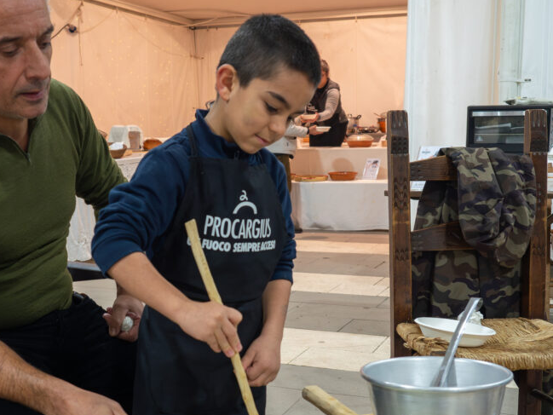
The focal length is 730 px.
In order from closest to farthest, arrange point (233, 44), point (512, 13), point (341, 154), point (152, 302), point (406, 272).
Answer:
point (152, 302) → point (233, 44) → point (406, 272) → point (512, 13) → point (341, 154)

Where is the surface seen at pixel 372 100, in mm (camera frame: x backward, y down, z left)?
(-11071, -1575, -1409)

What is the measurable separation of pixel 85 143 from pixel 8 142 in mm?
270

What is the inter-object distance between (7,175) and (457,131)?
13.7ft

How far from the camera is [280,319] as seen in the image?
1447 millimetres

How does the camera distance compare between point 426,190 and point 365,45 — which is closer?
point 426,190

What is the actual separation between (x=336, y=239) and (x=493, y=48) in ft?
7.70

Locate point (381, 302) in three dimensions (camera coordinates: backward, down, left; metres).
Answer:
(-4.44, 0.57, -0.63)

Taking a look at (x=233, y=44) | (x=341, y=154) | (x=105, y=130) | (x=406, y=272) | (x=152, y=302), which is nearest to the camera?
(x=152, y=302)

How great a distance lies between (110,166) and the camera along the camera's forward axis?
174cm

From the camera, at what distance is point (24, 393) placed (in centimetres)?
119

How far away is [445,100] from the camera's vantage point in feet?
17.0

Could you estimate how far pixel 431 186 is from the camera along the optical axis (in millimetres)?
2127

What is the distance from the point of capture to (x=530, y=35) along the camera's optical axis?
502cm

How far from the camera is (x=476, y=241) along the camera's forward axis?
2001mm

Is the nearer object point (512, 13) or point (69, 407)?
point (69, 407)

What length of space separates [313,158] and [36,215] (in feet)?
20.6

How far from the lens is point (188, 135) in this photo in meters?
1.36

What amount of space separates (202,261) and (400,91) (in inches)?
405

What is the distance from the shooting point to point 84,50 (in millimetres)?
9030

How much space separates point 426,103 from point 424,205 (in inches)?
126

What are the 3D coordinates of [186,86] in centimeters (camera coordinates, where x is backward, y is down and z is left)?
(-1185, -194, 146)

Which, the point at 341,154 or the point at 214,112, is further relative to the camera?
the point at 341,154
